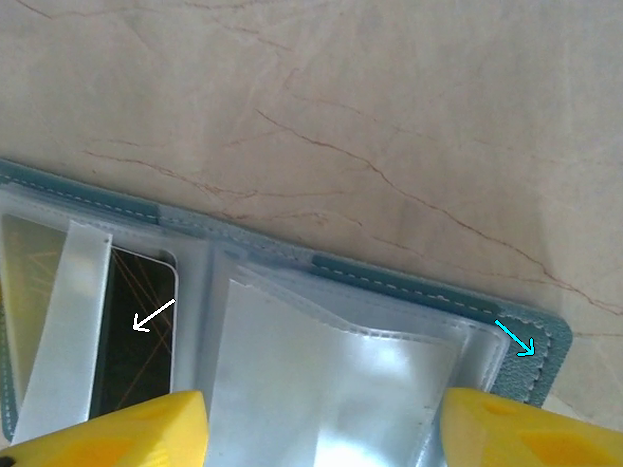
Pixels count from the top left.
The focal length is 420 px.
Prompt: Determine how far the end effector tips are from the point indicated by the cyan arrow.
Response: 4.9 centimeters

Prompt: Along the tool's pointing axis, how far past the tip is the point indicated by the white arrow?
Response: 2.5 centimeters

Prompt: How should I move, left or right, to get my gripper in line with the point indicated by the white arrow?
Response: left

